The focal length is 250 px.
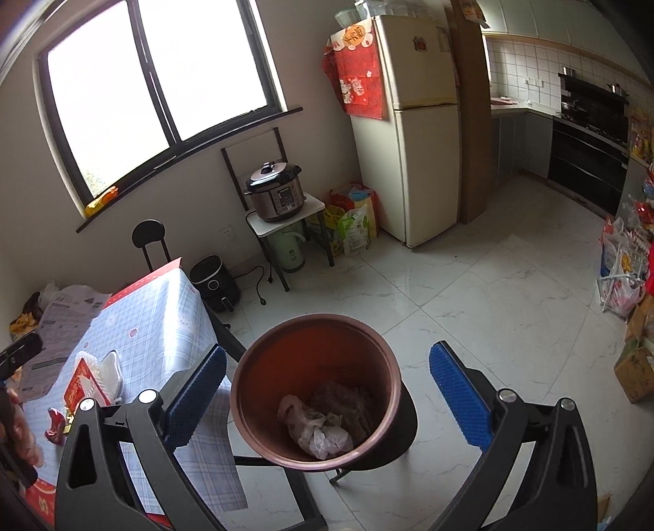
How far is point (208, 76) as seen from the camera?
3.438 ft

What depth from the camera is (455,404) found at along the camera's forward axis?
8.0 cm

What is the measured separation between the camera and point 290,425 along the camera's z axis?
395mm

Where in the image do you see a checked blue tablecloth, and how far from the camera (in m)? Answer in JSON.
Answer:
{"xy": [155, 326], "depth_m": 0.450}

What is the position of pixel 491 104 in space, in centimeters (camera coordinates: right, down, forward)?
(140.8, -141.3, 141.8)

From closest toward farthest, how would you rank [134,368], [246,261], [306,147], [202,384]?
[202,384]
[134,368]
[306,147]
[246,261]

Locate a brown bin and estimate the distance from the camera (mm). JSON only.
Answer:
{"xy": [315, 367], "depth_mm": 463}

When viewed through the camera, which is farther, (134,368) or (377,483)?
(377,483)

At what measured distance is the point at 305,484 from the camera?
2.256 ft

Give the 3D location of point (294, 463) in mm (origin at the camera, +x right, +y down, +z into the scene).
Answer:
(-39, 245, 251)

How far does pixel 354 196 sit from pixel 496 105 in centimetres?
153.5

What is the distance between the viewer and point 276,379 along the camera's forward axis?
42.5 centimetres

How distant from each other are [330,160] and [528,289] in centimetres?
148.2

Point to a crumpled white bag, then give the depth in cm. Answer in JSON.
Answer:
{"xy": [315, 428], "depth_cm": 39.2}

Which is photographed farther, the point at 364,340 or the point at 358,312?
the point at 358,312

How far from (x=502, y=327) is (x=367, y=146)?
1.239 m

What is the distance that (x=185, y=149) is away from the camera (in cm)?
120.1

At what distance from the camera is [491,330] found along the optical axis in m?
0.990

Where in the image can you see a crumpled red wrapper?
(53,425)

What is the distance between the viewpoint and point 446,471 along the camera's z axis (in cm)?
61.5

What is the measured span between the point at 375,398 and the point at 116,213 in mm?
1564

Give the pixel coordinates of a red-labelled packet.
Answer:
(79,386)
